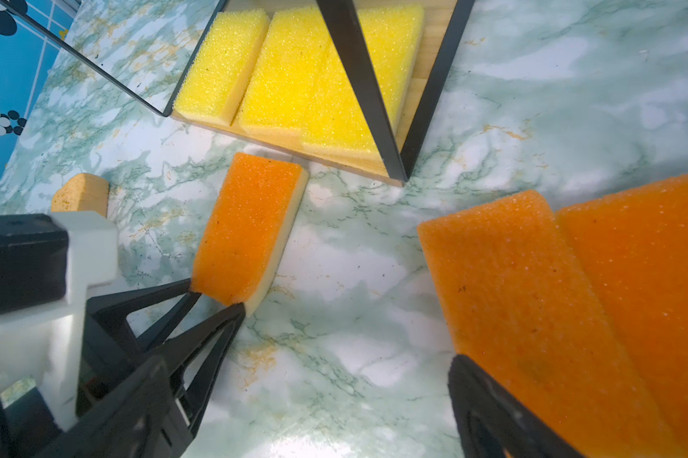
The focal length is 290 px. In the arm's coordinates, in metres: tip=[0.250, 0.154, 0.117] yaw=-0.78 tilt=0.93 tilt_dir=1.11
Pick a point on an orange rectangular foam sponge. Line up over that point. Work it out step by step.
Orange rectangular foam sponge: at (527, 319)
Where the gripper would land: (371, 352)
Gap right in the picture ≈ 0.084 m
Gap up in the picture ≈ 0.015 m
Picture right, in the arm's axes = (cos(yaw), sin(yaw)) = (cos(-0.78), sin(-0.78)) = (0.711, -0.703)
Picture up, in the arm's axes = (-sin(yaw), cos(yaw)) = (0.703, 0.711)
Move = gap right * picture right + gap up * picture up = 0.084 * (0.711, -0.703) + 0.015 * (0.703, 0.711) = (0.070, -0.048) m
Goal = tip + move = (0.250, 0.154) + (0.070, -0.048) = (0.320, 0.106) m
Length of the move = sqrt(0.070^2 + (-0.048)^2) = 0.085 m
Lined up already (within 0.02 m)? 0.085 >= 0.02, so no
